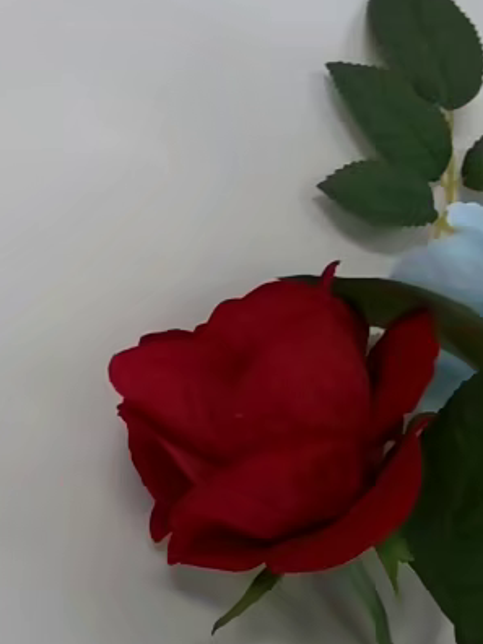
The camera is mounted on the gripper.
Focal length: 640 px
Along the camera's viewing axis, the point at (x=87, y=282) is 8.1 in out.
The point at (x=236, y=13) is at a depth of 10.1 in.
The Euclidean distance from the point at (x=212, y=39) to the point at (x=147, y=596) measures 7.8 in.
